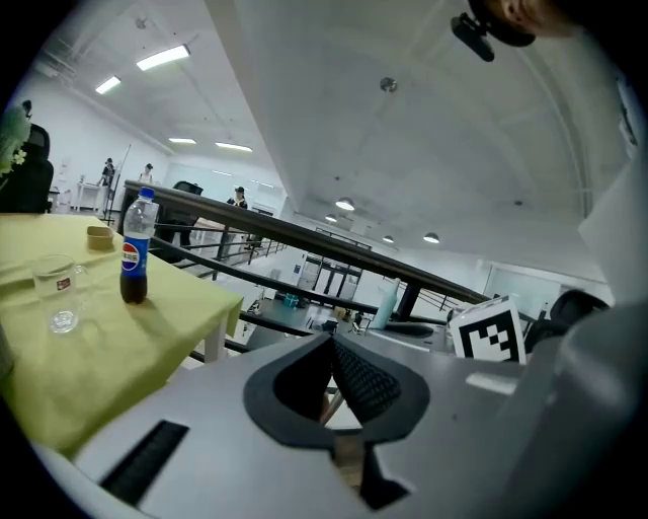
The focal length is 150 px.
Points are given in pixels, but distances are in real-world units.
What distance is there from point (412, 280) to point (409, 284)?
27mm

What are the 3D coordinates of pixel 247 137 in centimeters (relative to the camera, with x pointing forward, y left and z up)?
(309.4, 210.7, 314.9)

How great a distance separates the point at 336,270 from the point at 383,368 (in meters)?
7.776

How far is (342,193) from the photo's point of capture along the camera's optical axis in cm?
492.0

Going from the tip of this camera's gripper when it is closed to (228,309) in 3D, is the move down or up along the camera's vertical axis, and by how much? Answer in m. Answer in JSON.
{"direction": "down", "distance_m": 0.084}

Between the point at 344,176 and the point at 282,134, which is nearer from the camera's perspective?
the point at 282,134

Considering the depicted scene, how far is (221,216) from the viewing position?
493mm

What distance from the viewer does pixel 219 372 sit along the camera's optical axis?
2.06 inches

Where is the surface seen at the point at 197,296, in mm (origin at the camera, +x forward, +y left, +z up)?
(325, 345, -103)

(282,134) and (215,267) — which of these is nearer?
(215,267)

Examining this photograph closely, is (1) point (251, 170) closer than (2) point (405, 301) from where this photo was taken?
No

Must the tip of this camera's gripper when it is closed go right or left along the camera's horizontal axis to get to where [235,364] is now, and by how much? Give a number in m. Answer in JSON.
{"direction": "left", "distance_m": 0.055}

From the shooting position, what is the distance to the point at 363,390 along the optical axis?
70mm

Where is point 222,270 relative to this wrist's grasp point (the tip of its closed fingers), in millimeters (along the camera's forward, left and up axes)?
(421, 427, 4)

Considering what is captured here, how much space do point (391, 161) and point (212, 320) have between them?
4080 mm

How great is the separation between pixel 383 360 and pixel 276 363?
0.179ft

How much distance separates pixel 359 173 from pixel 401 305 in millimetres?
4051

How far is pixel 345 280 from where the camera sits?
25.765 ft

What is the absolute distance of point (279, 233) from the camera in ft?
1.742

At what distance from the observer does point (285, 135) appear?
6.383 feet

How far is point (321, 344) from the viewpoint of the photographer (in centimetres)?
9.4

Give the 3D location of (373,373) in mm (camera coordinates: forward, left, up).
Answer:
(66, -23, -60)

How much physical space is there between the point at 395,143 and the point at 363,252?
128.86 inches

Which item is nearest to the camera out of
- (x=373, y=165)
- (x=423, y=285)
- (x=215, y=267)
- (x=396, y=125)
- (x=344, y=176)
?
(x=215, y=267)

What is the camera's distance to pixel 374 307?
64.9 cm

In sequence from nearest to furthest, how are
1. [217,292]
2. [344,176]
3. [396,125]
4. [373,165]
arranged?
1. [217,292]
2. [396,125]
3. [373,165]
4. [344,176]

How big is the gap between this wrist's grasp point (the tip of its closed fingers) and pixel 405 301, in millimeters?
674
